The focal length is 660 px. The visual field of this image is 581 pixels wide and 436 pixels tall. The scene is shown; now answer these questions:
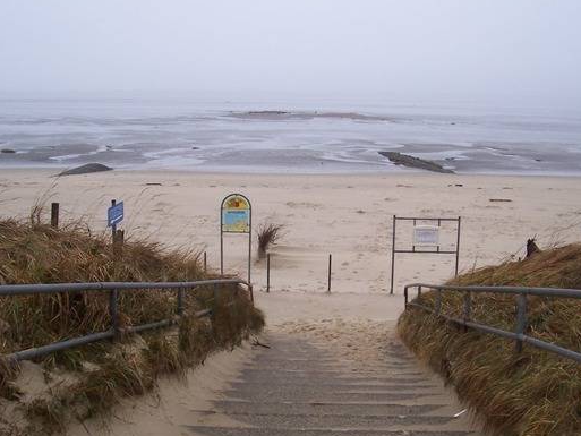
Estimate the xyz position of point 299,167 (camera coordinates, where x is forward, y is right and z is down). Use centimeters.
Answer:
(4237, 58, -325)

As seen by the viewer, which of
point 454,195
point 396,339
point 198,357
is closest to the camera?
point 198,357

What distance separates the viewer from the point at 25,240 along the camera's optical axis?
5.84 metres

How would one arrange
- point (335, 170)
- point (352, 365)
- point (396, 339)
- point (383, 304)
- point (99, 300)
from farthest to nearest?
point (335, 170) → point (383, 304) → point (396, 339) → point (352, 365) → point (99, 300)

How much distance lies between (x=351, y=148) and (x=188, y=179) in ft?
83.8

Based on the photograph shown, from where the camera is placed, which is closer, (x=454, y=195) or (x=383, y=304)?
(x=383, y=304)

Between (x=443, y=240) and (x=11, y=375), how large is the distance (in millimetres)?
17855

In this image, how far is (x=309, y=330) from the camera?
1128cm

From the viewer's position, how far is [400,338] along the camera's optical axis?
9701mm

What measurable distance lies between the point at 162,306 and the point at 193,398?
3.04ft

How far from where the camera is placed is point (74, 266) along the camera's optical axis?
5214mm

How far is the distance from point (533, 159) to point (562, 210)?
87.3ft

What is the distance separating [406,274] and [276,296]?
408cm

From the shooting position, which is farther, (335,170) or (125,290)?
(335,170)

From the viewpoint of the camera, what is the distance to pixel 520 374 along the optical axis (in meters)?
4.43

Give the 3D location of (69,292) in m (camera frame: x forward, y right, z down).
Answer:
(4.54, -1.50, 0.51)

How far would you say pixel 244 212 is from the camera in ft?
46.7

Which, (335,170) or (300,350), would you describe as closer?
(300,350)

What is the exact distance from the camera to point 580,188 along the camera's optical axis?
1337 inches

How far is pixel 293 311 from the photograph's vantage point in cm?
1306

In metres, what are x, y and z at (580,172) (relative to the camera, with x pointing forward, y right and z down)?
(43.38, 19.12, -2.99)

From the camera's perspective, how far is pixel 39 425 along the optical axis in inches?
137

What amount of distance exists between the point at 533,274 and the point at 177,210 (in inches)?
731
